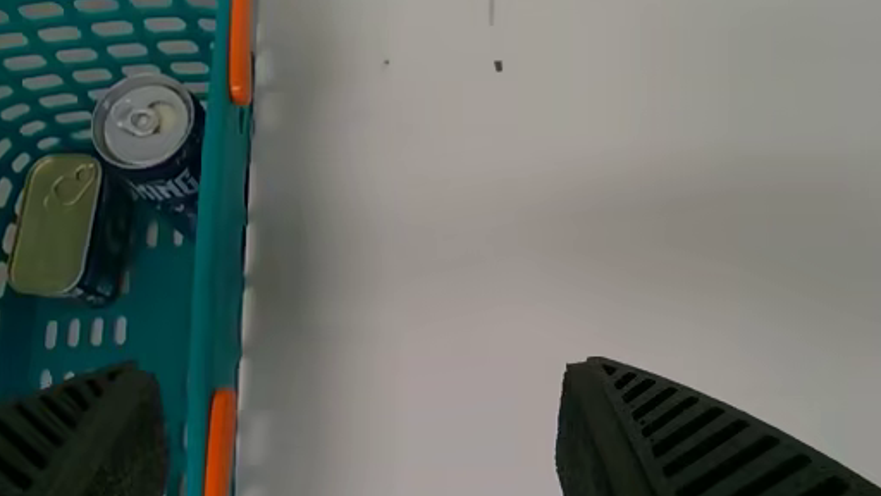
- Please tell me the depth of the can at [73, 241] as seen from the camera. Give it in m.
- It's roughly 0.443 metres from the lens.
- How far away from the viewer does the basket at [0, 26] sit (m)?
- Looks like 0.396 metres.
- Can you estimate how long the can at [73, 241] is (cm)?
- That's around 10.1 centimetres.
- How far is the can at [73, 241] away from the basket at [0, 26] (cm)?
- ~13.3 centimetres
